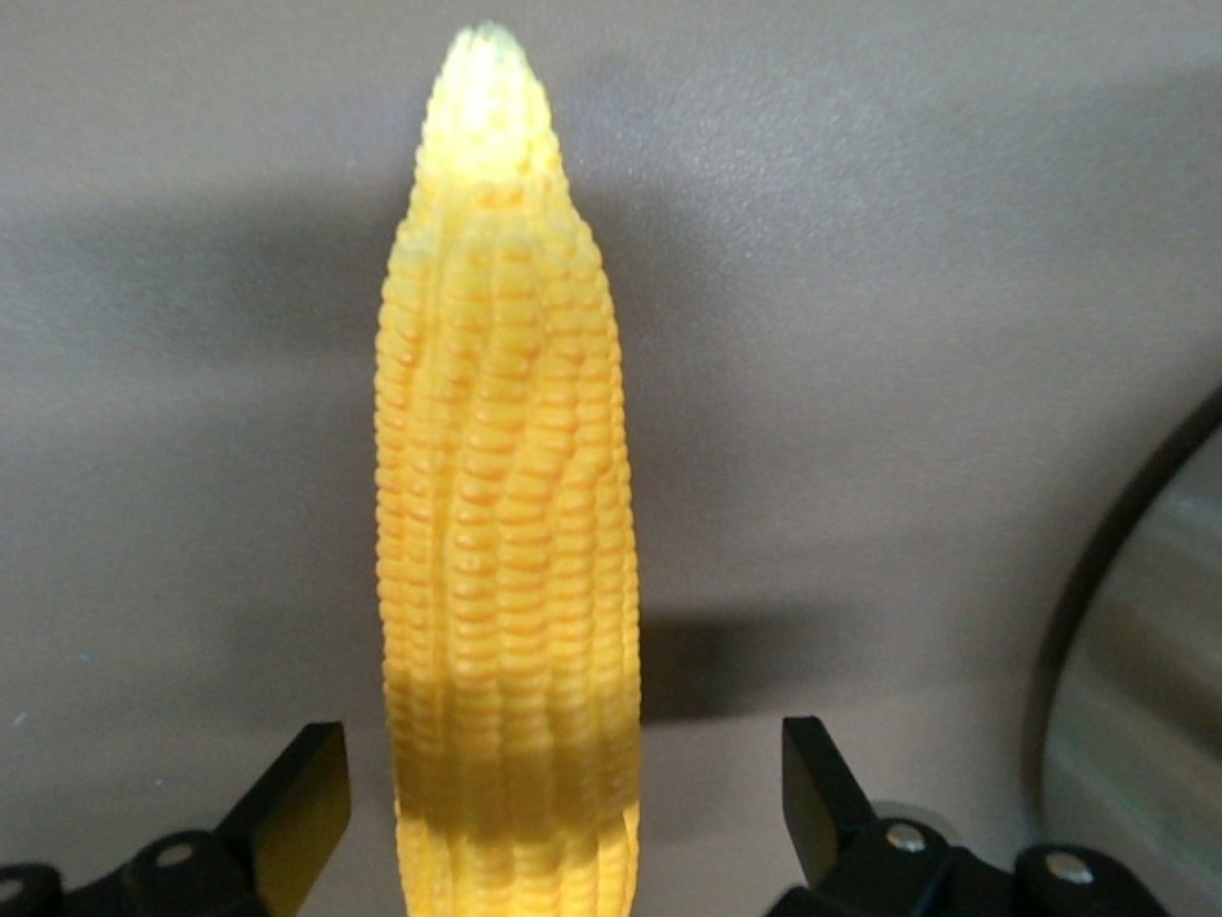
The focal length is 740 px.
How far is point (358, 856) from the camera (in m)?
0.180
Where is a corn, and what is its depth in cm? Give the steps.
Pixel: (506, 549)
Opposite edges: (376, 474), (626, 469)
Span in pixels = √((626 − 376)² + (474 − 469)²) = 250 px
Real span ≈ 4.3 cm
Distance = focal length × real span / span in pixels = 740 × 4.3 / 250 = 12.7 cm
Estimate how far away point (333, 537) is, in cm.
15.7
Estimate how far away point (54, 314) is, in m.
0.142
